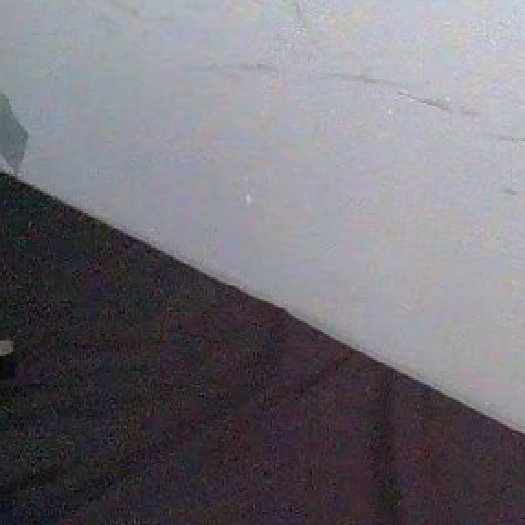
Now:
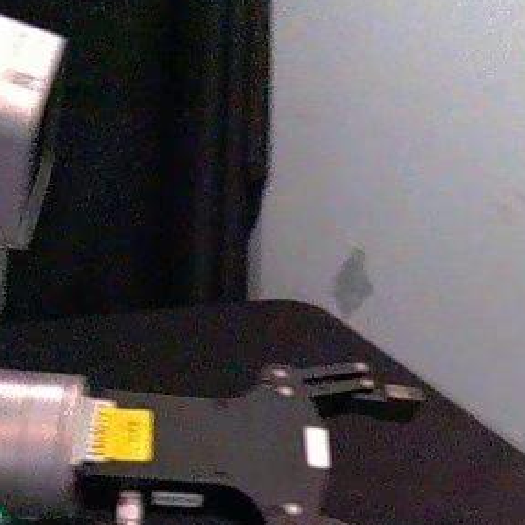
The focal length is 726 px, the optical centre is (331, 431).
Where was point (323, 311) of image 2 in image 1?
out of view
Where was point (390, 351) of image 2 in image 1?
[60, 195]
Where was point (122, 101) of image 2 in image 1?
out of view
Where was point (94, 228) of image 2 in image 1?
out of view
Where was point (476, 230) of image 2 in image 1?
[91, 48]
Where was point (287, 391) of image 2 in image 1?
out of view
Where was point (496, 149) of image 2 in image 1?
out of view
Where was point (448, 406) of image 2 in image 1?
[123, 238]
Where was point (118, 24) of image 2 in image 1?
out of view
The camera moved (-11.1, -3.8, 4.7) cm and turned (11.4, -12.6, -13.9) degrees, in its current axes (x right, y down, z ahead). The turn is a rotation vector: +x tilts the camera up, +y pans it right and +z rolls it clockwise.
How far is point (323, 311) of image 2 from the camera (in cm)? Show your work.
In image 1: out of view, so can't triangulate
Depth by eye ≈ 79.4 cm
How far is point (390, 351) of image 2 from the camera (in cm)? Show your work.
In image 1: (60, 195)
Lens distortion: small
With the camera's turn undone = (60, 195) rotated by (-11.4, 12.6, 13.9) degrees = (279, 319)
Parallax in x = 279 − 390 = -111 px
Pixels from centre = 279 − 331 = -52 px
Depth = (focal length × move right − pixels from centre × move ahead) / parallax = (726 × (-11.1) − (-52) × 4.7) / (-111) = (-8058.6 − (-244.4)) / (-111) = -7814.2 / (-111) = 70.4 cm
